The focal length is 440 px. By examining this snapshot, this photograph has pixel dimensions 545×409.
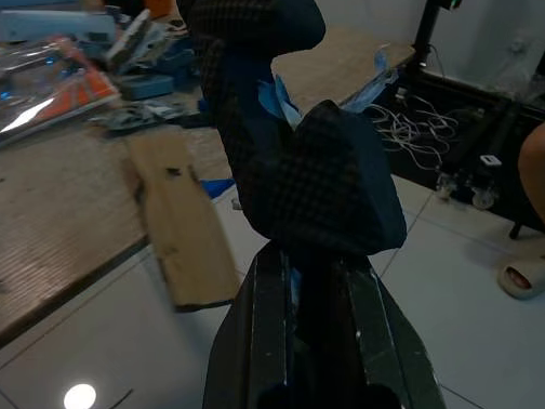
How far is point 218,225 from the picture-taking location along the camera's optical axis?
10.77 inches

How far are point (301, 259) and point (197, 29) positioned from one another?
71mm

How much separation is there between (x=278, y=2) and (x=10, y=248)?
0.754ft

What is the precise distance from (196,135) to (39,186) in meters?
0.125

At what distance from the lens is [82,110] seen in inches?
14.50

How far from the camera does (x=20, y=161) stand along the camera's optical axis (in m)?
0.322

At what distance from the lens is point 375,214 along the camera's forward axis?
8.2 centimetres

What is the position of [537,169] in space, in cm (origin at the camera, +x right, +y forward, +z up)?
(61.1, 100.8, 8.1)

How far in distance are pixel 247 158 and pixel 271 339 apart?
0.160 ft

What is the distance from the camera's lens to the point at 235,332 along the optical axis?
74 millimetres

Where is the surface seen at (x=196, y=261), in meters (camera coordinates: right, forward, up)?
(-0.043, 0.251, -0.032)

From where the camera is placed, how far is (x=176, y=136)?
0.337 m

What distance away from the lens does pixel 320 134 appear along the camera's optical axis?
8.8 centimetres

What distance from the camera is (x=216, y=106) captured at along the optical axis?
11.8 centimetres

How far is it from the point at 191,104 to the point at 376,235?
0.349 metres

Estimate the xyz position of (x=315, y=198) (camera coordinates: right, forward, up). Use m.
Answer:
(0.009, 0.089, 0.001)

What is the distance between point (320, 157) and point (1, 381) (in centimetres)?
102.7

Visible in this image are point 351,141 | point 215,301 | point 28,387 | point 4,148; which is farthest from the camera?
point 28,387

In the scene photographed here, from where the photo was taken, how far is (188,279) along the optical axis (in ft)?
0.795

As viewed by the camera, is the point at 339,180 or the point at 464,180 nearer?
the point at 339,180

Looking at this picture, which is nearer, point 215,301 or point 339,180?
point 339,180

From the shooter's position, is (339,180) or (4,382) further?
(4,382)

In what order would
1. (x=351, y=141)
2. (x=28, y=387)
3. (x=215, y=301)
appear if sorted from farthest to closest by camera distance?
(x=28, y=387) > (x=215, y=301) > (x=351, y=141)
